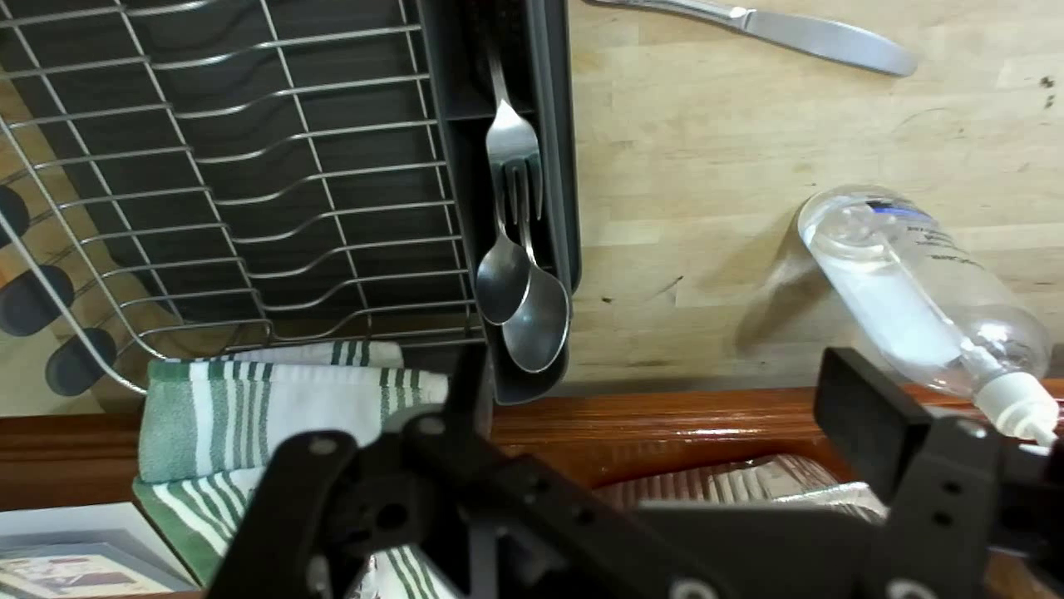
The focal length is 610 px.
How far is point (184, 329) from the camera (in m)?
0.531
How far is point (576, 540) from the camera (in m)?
0.080
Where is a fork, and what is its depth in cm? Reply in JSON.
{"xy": [515, 169], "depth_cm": 31.6}
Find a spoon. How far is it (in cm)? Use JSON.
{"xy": [537, 325], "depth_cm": 35.7}
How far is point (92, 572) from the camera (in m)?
0.545
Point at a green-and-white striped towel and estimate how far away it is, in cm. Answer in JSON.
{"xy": [227, 406], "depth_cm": 46.1}
